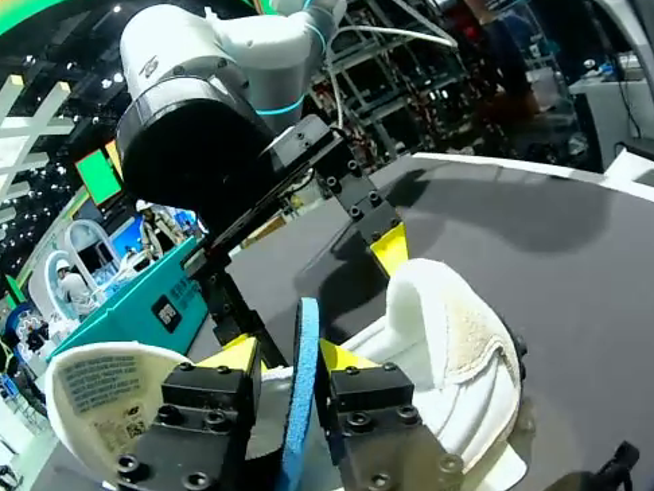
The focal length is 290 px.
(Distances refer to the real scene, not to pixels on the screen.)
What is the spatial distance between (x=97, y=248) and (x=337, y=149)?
5.871 metres

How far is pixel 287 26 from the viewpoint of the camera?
25.4 cm

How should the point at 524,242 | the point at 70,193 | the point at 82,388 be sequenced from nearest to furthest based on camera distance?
1. the point at 82,388
2. the point at 524,242
3. the point at 70,193

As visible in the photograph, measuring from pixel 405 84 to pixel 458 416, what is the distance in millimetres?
2428

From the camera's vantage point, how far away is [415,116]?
2.144 m

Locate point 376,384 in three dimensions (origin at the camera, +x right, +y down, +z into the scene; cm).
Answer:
(1.5, 4.0, 7.6)

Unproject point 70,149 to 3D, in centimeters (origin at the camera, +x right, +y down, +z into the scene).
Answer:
(-596.4, -223.9, 436.9)

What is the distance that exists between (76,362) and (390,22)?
8.696 ft

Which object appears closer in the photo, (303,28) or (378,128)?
(303,28)

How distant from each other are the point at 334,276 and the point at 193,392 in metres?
0.338

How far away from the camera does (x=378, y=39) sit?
183.6 centimetres

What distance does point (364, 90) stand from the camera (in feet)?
6.845

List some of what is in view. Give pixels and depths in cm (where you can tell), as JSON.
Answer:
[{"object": "shoe", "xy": [462, 343], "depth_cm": 7.4}, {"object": "insole", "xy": [306, 336]}]

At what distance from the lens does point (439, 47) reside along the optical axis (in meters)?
1.950

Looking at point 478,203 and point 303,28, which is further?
point 478,203

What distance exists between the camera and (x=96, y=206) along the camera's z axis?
199.42 inches

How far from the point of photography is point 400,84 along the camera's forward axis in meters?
1.997

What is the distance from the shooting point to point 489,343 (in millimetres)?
75
